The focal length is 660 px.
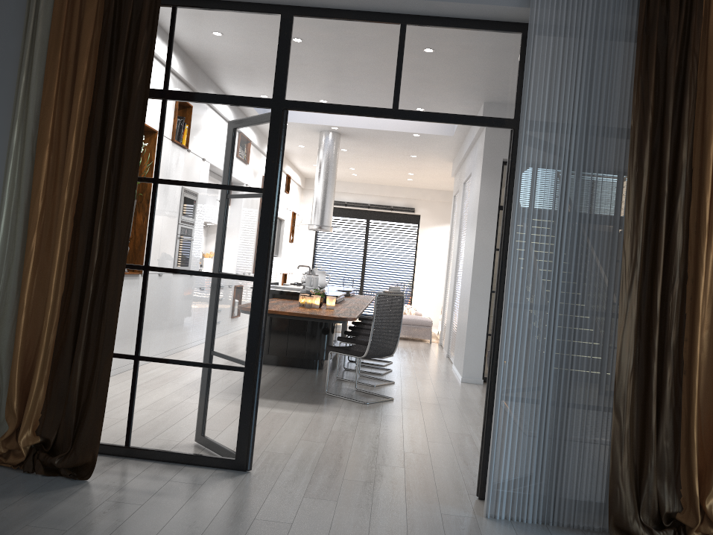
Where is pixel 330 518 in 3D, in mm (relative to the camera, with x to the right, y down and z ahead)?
(-126, 1215, 3234)

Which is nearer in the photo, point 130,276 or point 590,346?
point 590,346

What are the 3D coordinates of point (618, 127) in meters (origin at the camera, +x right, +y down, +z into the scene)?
(1.38, -0.74, 3.46)

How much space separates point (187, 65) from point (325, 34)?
2.73ft

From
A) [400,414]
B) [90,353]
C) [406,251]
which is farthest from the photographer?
[406,251]

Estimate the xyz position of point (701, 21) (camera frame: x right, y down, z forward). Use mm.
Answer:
(1786, -1271, 3387)

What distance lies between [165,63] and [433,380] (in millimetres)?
5104

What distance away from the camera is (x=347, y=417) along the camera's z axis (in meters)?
5.42

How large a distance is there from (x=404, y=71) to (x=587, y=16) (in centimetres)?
101

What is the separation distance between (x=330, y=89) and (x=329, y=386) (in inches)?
146

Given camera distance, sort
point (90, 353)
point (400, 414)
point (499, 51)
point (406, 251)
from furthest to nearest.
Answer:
point (406, 251) > point (400, 414) > point (499, 51) > point (90, 353)

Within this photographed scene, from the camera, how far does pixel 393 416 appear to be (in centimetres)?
565

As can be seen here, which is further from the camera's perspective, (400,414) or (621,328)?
(400,414)

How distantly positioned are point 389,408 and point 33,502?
339 centimetres

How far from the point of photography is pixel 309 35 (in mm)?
3810

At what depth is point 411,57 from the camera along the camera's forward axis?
12.4 feet

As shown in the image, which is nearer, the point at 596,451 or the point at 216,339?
the point at 596,451

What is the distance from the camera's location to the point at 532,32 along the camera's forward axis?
3.47 m

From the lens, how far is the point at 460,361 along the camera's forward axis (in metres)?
8.19

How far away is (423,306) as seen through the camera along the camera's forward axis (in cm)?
1625

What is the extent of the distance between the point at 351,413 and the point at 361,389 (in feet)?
3.90

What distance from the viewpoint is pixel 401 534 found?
312 cm

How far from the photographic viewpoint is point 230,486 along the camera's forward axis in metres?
3.53
